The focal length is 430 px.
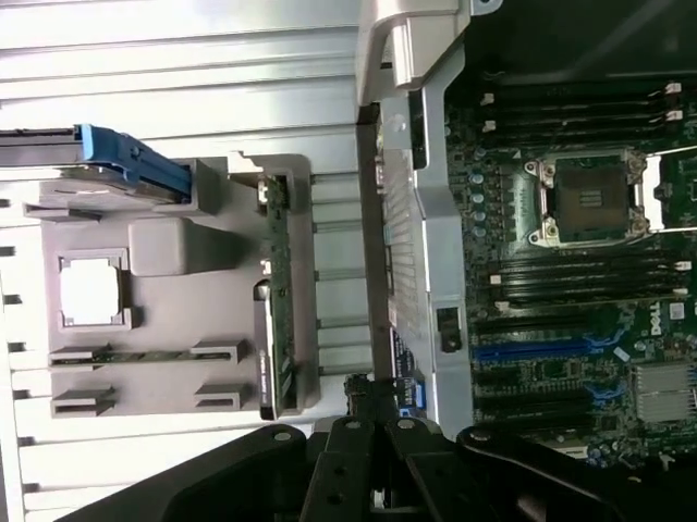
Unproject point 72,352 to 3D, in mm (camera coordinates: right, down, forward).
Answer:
(-209, 66, 323)

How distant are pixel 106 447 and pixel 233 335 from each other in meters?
0.14

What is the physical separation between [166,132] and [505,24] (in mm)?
263

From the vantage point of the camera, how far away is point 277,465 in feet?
0.31

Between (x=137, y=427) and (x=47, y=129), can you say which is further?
(x=137, y=427)

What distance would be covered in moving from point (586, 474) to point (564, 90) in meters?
0.33

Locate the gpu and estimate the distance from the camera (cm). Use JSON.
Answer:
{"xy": [274, 315], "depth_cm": 27.3}

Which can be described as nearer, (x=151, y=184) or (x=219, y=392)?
(x=151, y=184)

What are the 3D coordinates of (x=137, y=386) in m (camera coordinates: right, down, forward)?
(-0.170, 0.098, 0.345)

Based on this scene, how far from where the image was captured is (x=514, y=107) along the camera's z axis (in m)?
0.33

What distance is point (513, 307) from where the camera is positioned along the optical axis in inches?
13.04

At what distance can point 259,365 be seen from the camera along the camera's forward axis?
0.28 m

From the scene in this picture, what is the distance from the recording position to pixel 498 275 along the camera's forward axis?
0.32 m

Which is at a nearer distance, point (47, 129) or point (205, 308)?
point (47, 129)

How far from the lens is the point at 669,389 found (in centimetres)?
33.3

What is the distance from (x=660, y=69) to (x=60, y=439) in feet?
1.83

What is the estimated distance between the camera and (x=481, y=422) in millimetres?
339

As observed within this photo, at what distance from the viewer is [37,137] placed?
19.2cm
